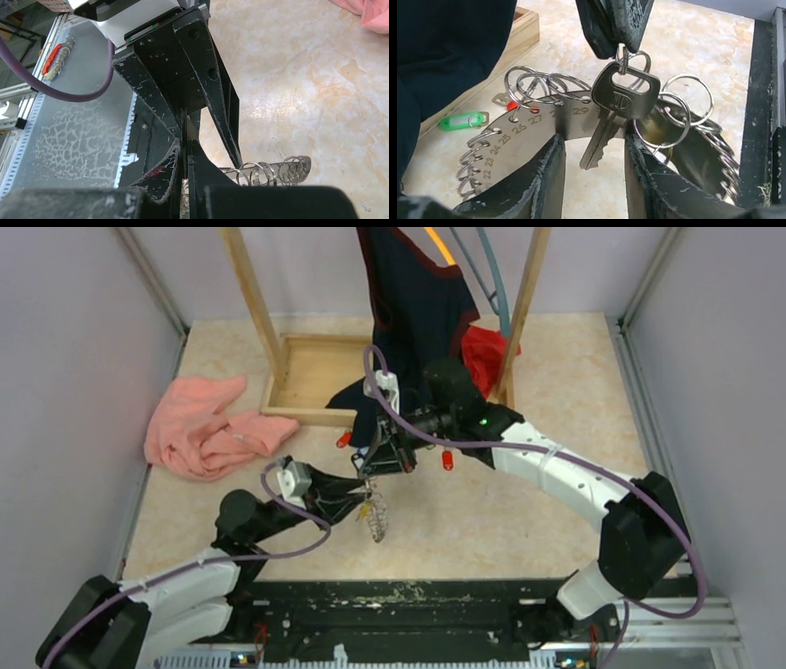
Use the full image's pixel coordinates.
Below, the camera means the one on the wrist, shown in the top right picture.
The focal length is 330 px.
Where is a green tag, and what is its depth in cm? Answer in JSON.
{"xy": [463, 120], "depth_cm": 38.7}
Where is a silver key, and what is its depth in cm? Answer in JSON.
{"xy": [616, 101], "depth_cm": 12.6}
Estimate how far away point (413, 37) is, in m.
0.331
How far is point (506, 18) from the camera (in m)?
0.353
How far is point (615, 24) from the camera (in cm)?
9.7
